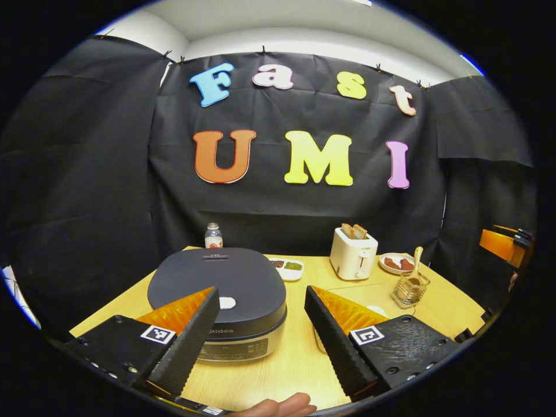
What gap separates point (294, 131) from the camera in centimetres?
83.5

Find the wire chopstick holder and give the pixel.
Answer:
(411, 288)

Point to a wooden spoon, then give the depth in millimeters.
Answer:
(416, 263), 420 millimeters

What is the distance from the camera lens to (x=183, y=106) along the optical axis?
2.509ft

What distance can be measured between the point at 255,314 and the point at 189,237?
833mm

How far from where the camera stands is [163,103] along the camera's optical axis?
0.72 meters

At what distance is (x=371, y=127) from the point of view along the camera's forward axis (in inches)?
32.59

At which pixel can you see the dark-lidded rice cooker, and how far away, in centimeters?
(246, 280), 25.6 centimeters

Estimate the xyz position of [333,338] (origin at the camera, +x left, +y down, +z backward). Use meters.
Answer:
(-0.032, 0.080, -0.073)

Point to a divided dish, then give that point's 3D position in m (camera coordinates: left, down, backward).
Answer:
(286, 267), at (-0.033, 0.249, -0.651)

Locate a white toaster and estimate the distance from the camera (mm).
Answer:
(354, 253), 540 mm

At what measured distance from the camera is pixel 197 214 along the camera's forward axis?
843 millimetres

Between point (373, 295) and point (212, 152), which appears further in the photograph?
point (212, 152)

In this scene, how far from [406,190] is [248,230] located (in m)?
0.91

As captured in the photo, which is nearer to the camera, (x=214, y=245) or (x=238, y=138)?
(x=214, y=245)

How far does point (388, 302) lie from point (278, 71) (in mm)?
1282

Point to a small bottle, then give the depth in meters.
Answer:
[213,237], 0.585 meters

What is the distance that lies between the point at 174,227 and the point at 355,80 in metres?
1.43

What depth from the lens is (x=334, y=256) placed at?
26.46 inches

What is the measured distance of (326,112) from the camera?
2.693 ft

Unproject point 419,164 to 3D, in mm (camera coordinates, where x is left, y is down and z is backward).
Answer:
(-855, -300, -843)

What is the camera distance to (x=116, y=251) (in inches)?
23.18

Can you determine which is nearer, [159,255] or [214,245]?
[214,245]
